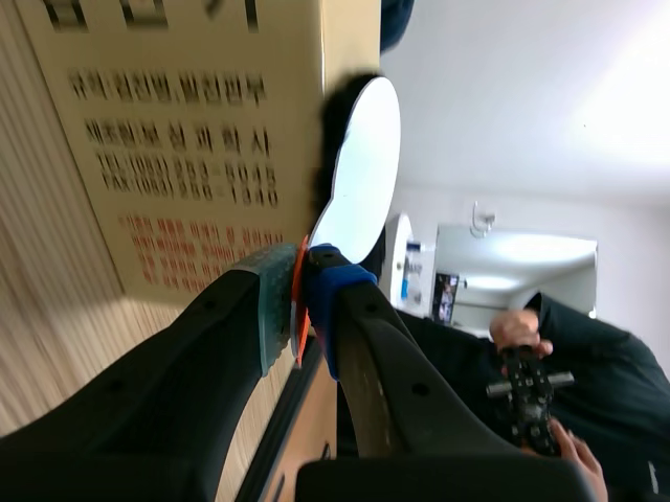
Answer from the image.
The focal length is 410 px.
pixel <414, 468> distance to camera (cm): 4.4
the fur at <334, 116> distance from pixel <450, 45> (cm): 137.8
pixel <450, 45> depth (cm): 131.0
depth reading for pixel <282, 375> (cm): 44.8
